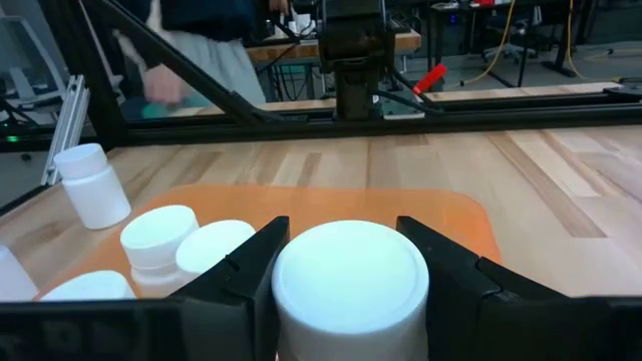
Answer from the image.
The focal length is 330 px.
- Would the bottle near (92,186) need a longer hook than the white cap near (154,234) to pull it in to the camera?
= yes
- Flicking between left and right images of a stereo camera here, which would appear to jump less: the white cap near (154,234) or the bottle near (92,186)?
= the bottle
